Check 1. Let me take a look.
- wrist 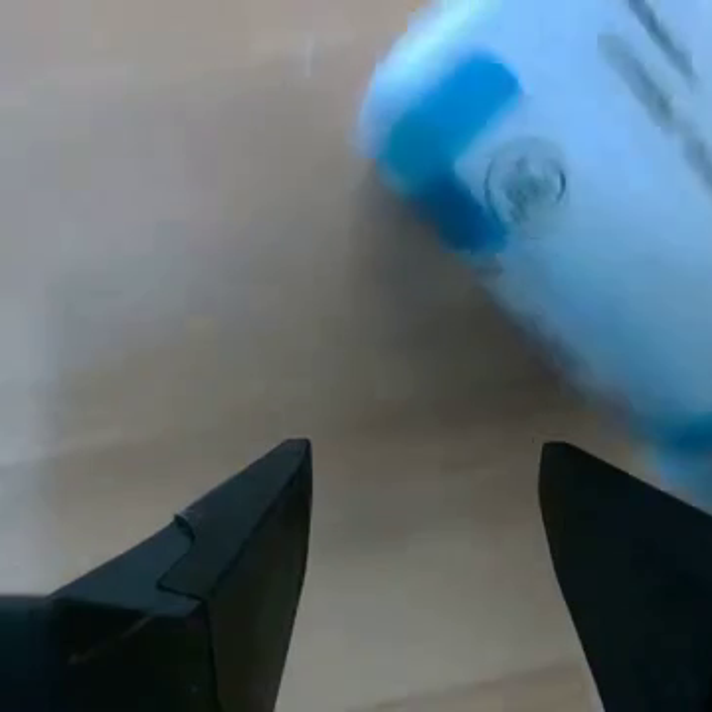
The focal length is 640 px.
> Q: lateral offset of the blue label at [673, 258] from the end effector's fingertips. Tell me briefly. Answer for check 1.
That's 0.022 metres to the right.
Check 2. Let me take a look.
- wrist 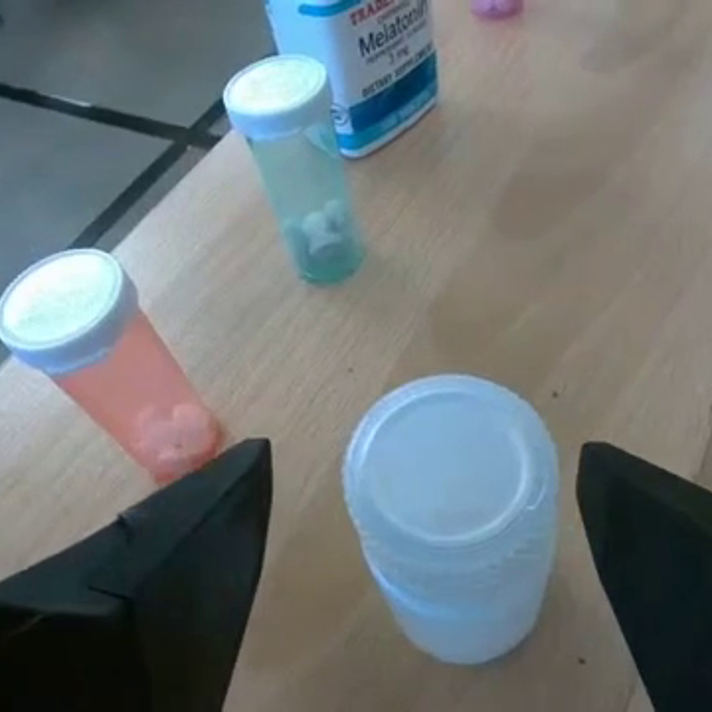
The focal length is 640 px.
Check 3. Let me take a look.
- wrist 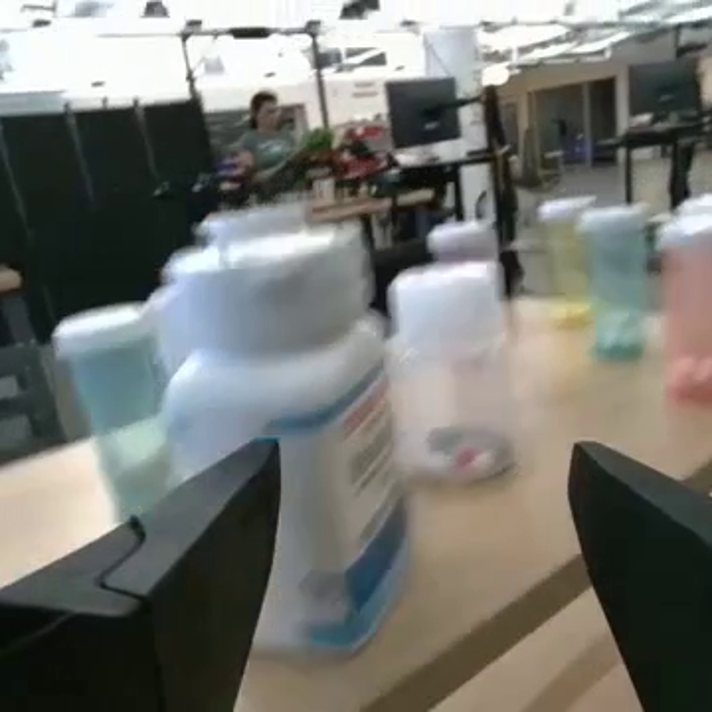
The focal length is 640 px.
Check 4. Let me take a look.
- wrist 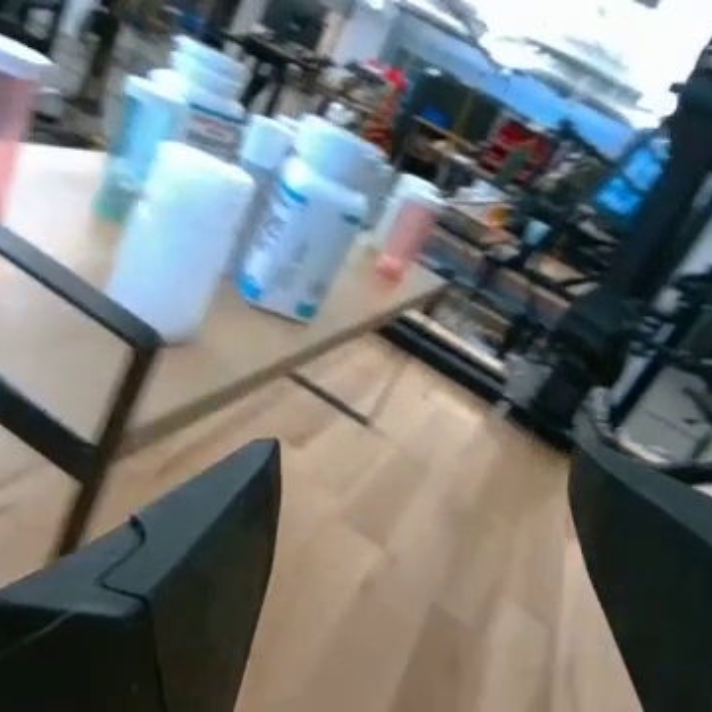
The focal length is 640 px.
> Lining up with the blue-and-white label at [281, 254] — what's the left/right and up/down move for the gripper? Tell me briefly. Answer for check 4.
Correction is 0.053 metres to the left and 0.004 metres up.
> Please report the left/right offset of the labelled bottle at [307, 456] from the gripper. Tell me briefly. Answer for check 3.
Should be 0.023 metres to the left.
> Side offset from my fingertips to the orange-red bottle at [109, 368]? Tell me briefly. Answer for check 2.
That's 0.065 metres to the left.
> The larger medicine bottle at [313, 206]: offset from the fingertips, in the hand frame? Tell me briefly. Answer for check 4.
Shift 0.039 metres to the left, 0.025 metres up and 0.179 metres forward.
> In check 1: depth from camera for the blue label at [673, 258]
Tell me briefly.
It's 0.069 metres away.
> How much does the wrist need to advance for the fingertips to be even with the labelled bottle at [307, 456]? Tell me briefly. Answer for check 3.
Looks like 0.008 metres.
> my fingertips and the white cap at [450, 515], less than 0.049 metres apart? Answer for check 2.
Yes.
